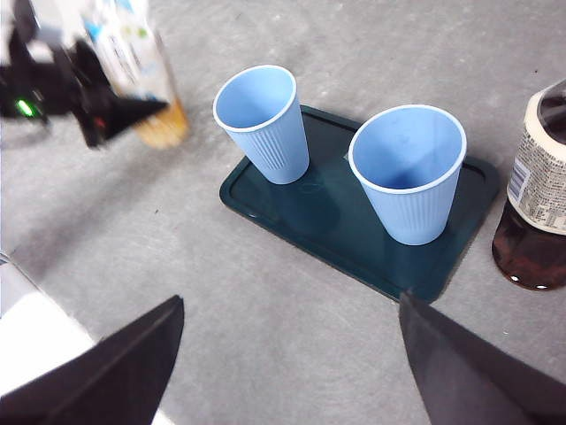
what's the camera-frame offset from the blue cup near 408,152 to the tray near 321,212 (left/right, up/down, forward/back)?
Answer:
2.8in to the left, 2.1in down and 2.6in forward
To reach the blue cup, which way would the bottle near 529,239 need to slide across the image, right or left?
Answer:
Left
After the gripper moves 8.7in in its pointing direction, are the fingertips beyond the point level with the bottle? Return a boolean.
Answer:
True
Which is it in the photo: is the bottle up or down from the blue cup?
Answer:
Down
